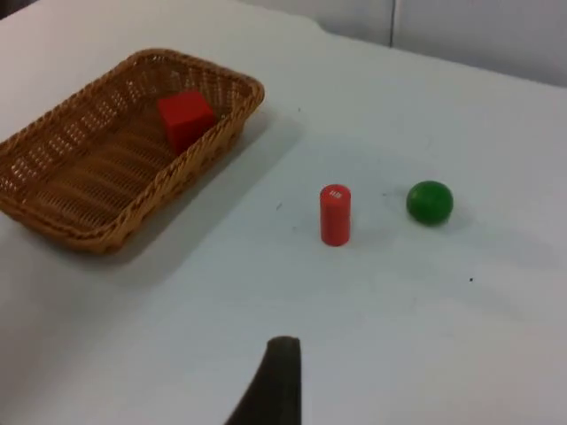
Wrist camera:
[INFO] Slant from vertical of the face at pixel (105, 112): 16 deg
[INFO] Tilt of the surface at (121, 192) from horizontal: 1 deg
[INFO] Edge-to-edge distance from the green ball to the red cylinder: 0.062 m
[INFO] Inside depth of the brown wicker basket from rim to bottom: 0.052 m
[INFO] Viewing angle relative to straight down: 46 deg
